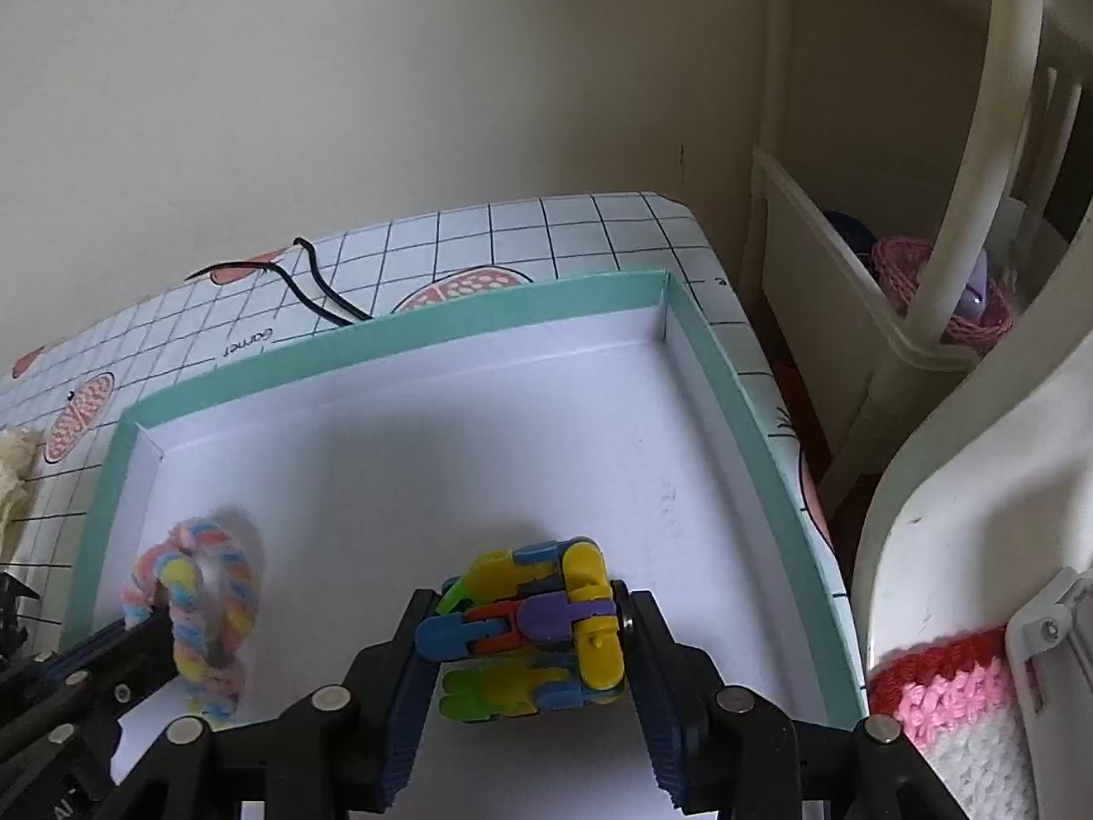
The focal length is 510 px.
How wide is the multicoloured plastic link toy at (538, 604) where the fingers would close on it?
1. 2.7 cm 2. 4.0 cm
2. 4.0 cm
